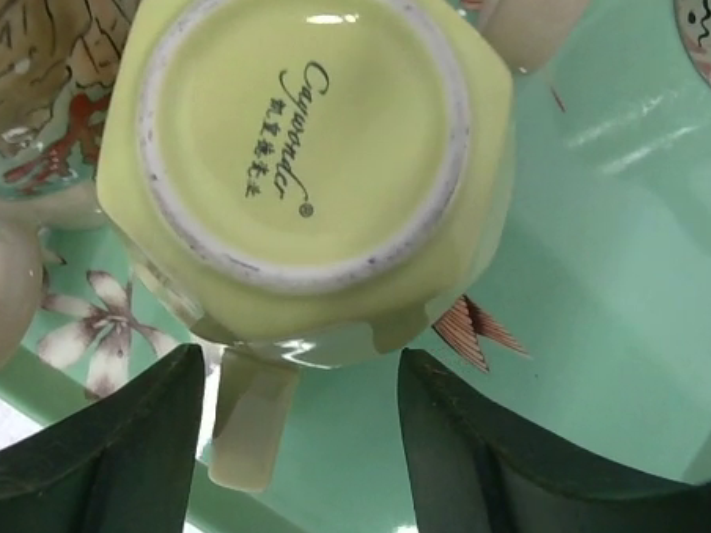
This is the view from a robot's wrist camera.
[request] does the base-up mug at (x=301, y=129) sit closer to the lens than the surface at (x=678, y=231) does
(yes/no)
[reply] yes
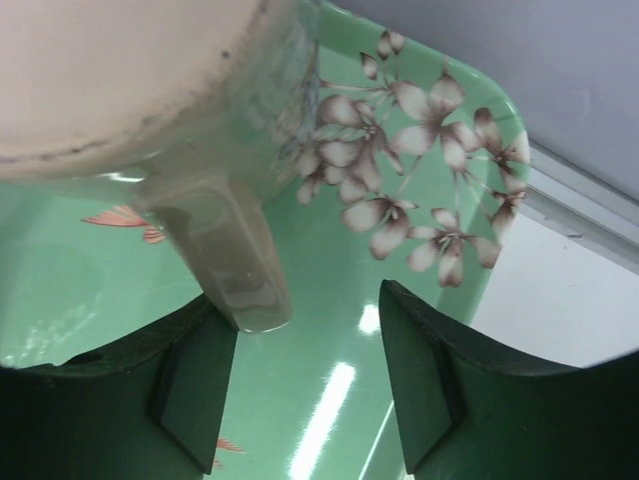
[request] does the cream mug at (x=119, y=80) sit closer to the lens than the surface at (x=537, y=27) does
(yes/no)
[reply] yes
